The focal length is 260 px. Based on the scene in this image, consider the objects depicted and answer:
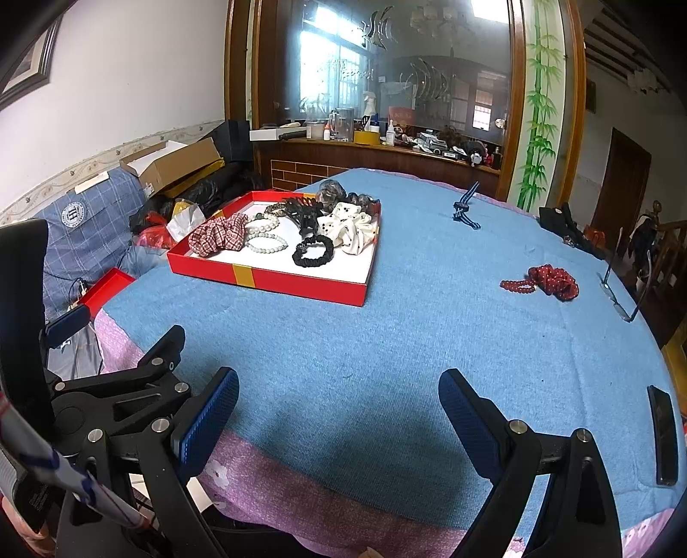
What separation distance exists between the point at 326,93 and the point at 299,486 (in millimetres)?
1505

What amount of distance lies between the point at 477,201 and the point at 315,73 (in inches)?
43.79

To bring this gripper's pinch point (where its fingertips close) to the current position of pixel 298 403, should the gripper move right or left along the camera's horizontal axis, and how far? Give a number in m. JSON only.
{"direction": "left", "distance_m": 0.032}

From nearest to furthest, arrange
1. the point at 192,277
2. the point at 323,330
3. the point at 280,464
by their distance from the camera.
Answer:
the point at 280,464 → the point at 323,330 → the point at 192,277

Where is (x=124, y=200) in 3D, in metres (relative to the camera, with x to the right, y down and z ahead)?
(-1.004, -0.450, 0.867)

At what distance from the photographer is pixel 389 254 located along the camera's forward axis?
37.7 cm

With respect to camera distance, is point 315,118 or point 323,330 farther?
point 315,118

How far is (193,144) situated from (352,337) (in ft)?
3.799

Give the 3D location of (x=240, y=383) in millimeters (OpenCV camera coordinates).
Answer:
(-80, 72, 198)

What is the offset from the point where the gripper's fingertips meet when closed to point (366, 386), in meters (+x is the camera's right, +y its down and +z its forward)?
(0.021, 0.036, 0.074)

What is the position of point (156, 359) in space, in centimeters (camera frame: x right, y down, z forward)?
(-10.0, 3.5, 11.7)

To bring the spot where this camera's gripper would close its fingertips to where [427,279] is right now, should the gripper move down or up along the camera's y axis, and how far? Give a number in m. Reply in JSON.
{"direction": "up", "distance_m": 0.059}

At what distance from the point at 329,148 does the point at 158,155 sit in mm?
941

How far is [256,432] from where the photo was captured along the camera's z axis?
16.6cm

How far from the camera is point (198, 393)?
0.604ft

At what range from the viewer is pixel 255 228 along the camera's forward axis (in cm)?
40.6

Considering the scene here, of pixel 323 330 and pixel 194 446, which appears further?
pixel 323 330

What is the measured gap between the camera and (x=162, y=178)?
810 mm

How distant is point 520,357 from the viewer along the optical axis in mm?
226

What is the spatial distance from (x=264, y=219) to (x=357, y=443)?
1.281ft

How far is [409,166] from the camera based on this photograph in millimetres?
898

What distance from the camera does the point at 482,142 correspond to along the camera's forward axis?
0.832m

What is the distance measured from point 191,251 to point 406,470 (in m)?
0.377

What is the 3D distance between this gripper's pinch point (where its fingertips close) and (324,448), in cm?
7.5

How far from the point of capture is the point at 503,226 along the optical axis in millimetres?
534

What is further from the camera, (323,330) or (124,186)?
(124,186)

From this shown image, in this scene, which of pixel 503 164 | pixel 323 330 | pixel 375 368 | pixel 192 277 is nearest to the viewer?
pixel 375 368
